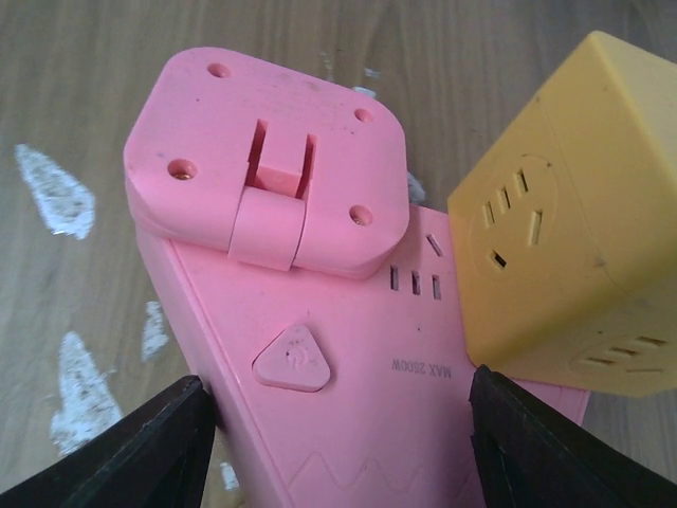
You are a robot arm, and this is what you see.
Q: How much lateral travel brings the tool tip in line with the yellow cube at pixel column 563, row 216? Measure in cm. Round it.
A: right: 4 cm
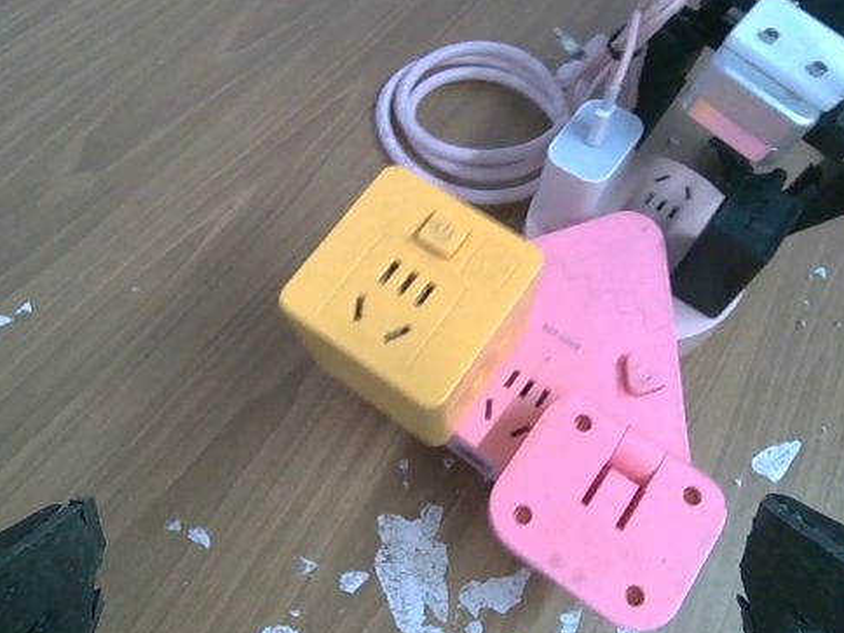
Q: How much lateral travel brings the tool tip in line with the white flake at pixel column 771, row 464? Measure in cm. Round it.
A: right: 15 cm
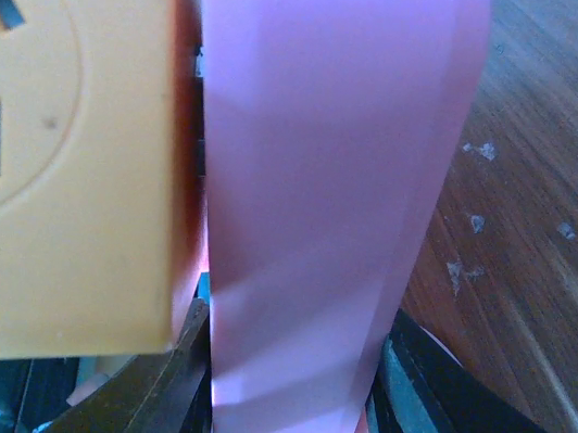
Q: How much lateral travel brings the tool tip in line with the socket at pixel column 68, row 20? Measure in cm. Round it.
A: left: 2 cm
